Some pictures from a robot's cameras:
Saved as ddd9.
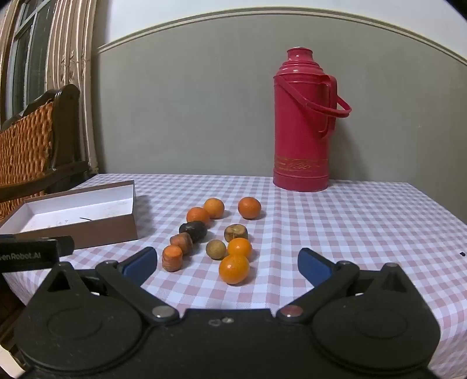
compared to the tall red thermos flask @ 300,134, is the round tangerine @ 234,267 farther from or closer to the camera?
closer
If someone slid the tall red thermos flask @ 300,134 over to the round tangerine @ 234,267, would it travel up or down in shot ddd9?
down
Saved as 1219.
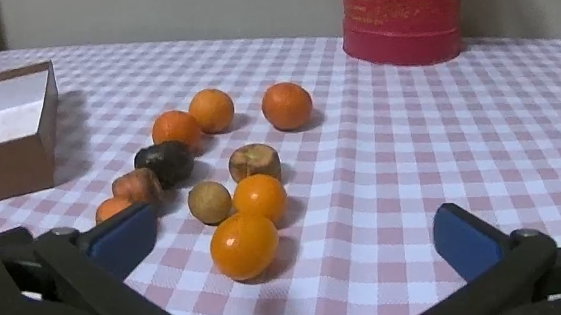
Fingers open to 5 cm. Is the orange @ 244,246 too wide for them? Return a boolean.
false
